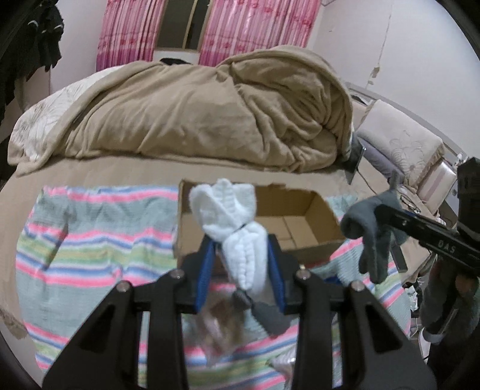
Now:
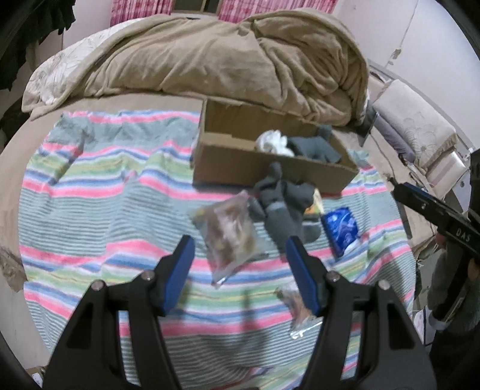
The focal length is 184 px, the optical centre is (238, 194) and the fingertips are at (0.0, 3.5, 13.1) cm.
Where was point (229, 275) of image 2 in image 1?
[222, 357]
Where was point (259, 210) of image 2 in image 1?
[244, 301]
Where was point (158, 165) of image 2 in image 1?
[142, 260]
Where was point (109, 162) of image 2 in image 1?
[94, 252]
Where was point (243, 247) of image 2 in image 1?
[231, 340]
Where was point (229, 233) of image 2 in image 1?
[216, 332]
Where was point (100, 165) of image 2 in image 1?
[86, 254]
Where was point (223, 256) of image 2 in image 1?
[213, 348]
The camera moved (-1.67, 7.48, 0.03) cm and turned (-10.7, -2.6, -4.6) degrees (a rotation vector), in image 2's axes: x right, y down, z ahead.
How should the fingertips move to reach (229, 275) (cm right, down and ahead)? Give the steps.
Match in image 1: (222, 357)
Lens distortion: too large to triangulate
Estimated depth ≈ 19.7 cm
Right of the camera ≈ -1.0 cm
Down from the camera ≈ 9.4 cm
From the fingertips = (right, down, depth) - fingertips = (-1.0, 9.4, 19.7) - (0.0, 3.5, 13.1) = (-1.0, 5.9, 6.6) cm
Would closing now pinch that exact spot? no
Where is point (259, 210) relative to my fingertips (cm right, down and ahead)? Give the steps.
Match in image 1: (244, 301)
Lens distortion: too large to triangulate
Estimated depth ≈ 21.9 cm
Right of the camera = (x - centre x) · depth / focal length = (259 - 238) · 21.9 / 184 = 2.5 cm
Down from the camera = (y - centre y) · depth / focal length = (210 - 194) · 21.9 / 184 = 1.9 cm
From the fingertips = (right, down, depth) - fingertips = (2.5, 1.9, 21.9) - (0.0, 3.5, 13.1) = (2.5, -1.6, 8.8) cm
Would closing now pinch that exact spot? no
